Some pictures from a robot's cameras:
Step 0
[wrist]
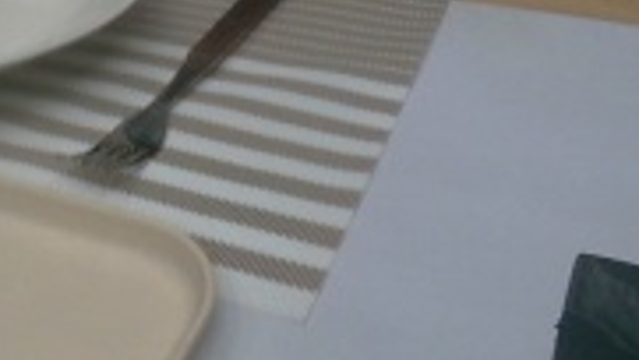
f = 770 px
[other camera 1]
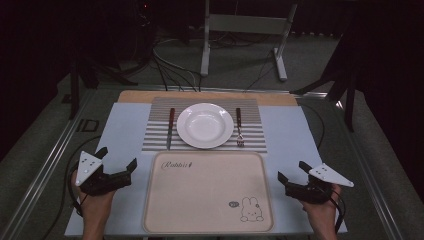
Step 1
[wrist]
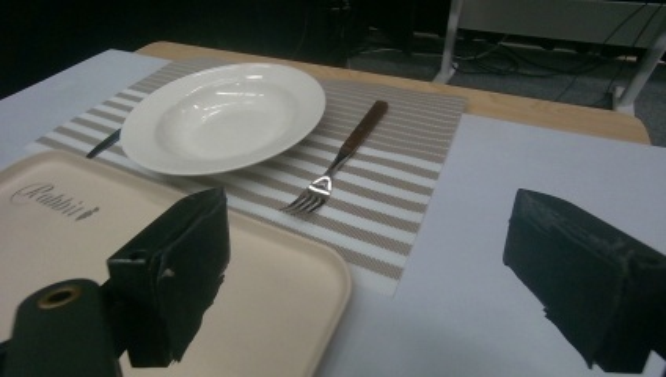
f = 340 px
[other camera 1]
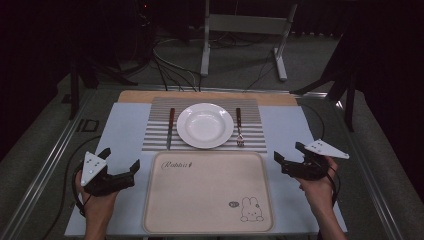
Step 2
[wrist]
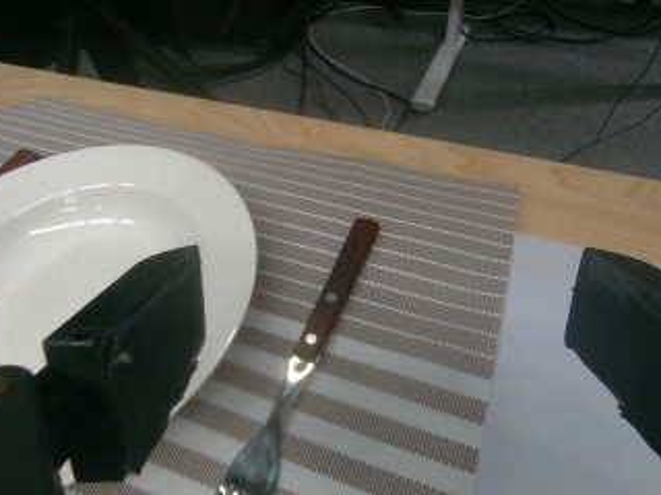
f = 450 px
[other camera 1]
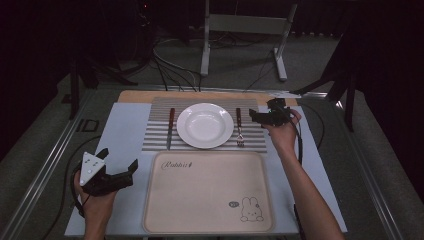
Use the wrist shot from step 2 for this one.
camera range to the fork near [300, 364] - 9 inches.
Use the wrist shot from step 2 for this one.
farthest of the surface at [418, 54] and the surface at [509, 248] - The surface at [418, 54].
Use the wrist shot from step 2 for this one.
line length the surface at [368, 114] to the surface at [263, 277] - 47 inches.
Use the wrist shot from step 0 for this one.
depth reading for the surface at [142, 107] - 13 inches.
